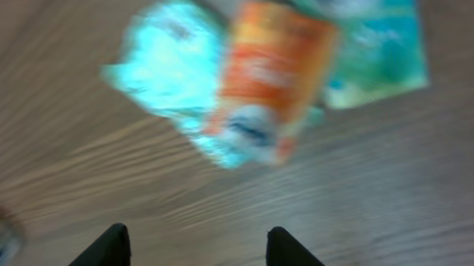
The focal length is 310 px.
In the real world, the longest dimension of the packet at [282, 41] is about 76 millimeters.
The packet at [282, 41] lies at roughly 152 millimeters from the camera.
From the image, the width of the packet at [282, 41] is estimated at 50 millimeters.
